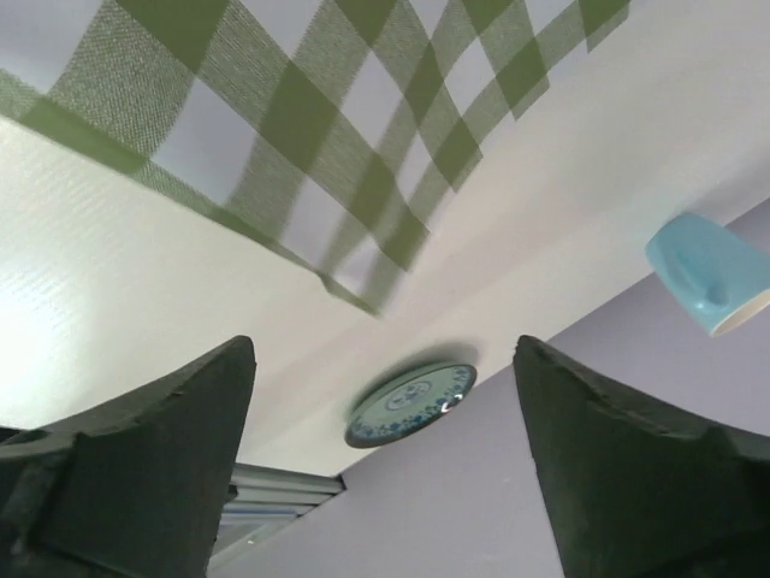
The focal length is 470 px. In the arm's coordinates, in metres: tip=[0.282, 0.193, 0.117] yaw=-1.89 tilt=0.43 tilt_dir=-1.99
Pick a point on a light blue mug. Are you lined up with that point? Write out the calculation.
Light blue mug: at (715, 273)
Spot straight below the gripper: (282, 147)
Gap right in the picture ≈ 0.353 m
Gap up in the picture ≈ -0.198 m
Picture right, in the arm's axes = (cos(yaw), sin(yaw)) = (cos(-1.89), sin(-1.89)) = (-0.314, -0.949)
Picture up, in the arm's axes = (-sin(yaw), cos(yaw)) = (0.949, -0.314)
Move = gap right · picture right + gap up · picture up = 0.353 · (-0.314, -0.949) + (-0.198) · (0.949, -0.314) = (-0.299, -0.273) m
Target = tip + move = (0.282, 0.193) + (-0.299, -0.273) = (-0.017, -0.080) m
Length of the move = √((-0.299)² + (-0.273)²) = 0.405 m
Lined up (within 0.02 m)? 0.405 ≥ 0.02, so no
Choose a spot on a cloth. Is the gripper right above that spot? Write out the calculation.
Cloth: at (413, 83)
Spot straight below the gripper: (282, 147)
Gap right in the picture ≈ 0.065 m
Gap up in the picture ≈ 0.015 m
Picture right, in the arm's axes = (cos(yaw), sin(yaw)) = (cos(-1.89), sin(-1.89)) = (-0.314, -0.949)
Picture up, in the arm's axes = (-sin(yaw), cos(yaw)) = (0.949, -0.314)
Move = gap right · picture right + gap up · picture up = 0.065 · (-0.314, -0.949) + 0.015 · (0.949, -0.314) = (-0.006, -0.066) m
Target = tip + move = (0.282, 0.193) + (-0.006, -0.066) = (0.276, 0.127) m
Length of the move = √((-0.006)² + (-0.066)²) = 0.066 m
Lined up (within 0.02 m)? 0.066 ≥ 0.02, so no
